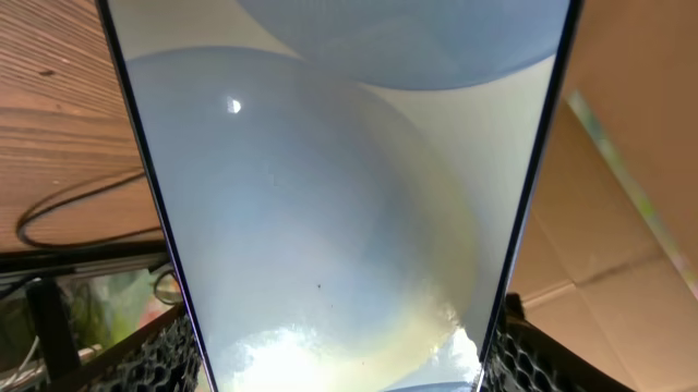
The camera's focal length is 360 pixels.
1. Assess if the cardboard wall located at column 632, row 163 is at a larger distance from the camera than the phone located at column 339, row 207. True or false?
True.
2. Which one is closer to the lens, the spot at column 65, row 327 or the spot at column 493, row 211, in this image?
The spot at column 493, row 211.
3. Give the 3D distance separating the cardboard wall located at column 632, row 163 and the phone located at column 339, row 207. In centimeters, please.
Roughly 98.1 cm.
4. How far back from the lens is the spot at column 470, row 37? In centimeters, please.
Roughly 6.0 cm.
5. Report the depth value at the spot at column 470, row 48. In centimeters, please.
Roughly 6.1 cm.
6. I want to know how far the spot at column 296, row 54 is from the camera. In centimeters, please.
Roughly 6.1 cm.
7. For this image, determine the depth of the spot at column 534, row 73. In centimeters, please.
Roughly 6.3 cm.
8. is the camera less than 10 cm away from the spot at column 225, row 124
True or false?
True.
